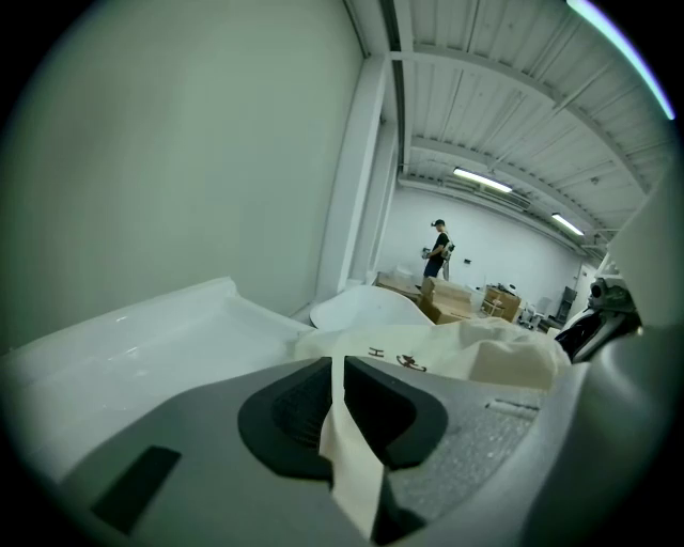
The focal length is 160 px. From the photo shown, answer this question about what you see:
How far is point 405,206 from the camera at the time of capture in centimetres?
378.8

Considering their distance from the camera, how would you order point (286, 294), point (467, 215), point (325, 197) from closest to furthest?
point (286, 294) < point (325, 197) < point (467, 215)

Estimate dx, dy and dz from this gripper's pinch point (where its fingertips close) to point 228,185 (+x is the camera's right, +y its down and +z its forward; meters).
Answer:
(-0.329, -0.308, 0.256)

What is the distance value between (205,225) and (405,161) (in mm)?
3677

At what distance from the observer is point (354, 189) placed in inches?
38.67

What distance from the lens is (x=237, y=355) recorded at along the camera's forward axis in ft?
0.699

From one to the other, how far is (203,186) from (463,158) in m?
3.416

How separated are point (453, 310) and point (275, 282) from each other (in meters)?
1.770

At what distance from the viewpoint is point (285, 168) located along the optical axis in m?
0.561

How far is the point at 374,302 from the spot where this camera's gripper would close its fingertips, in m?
1.532

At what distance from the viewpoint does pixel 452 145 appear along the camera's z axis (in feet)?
6.467

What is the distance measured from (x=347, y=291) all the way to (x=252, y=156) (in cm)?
104.1

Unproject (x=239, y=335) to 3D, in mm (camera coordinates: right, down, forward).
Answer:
(-178, 106, 245)

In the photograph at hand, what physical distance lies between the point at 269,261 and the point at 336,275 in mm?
555

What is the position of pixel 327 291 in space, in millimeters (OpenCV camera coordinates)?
(-104, 116, 1165)

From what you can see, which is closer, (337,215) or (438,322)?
(337,215)

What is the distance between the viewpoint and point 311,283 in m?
1.095

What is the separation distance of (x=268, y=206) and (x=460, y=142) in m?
3.225

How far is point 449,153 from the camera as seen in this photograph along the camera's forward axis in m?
2.026

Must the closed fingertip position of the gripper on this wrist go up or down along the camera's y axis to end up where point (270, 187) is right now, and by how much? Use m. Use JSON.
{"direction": "up", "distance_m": 0.378}

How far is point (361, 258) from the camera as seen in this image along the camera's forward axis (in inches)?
82.23

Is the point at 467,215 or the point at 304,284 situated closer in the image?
the point at 304,284

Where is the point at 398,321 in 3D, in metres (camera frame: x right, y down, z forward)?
(0.500, 0.409, 1.366)

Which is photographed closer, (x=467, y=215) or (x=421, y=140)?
(x=421, y=140)

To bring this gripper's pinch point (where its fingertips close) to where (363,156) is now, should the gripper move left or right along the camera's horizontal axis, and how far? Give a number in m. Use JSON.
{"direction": "right", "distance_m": 0.137}

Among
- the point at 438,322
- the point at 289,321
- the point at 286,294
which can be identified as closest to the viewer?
the point at 289,321

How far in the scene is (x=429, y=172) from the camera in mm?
3225
